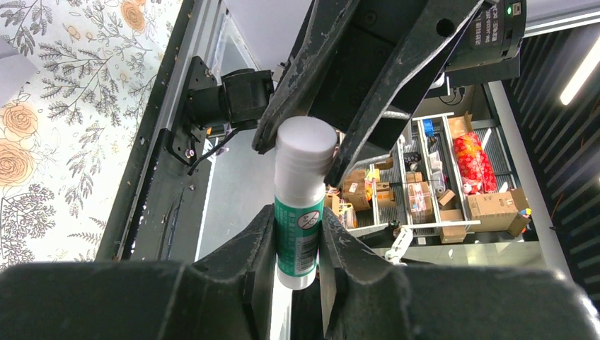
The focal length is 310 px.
The surface at 178,107 vs the surface at 559,91, which is nearer the lens? surface at 178,107
What is the depth value of the surface at 538,175 (feet)? Just the number. 12.2
What's the z-distance of the surface at 398,188 from the camera (feet)? Just the number. 13.1
Give me the depth of the surface at 560,100. Report lengths in feet. Just the number. 10.5
The surface at 444,183 is how far from the camera (feet)? Just the number. 12.5
How far back from the lens is the surface at 477,160 (feet)? Just the number. 12.0
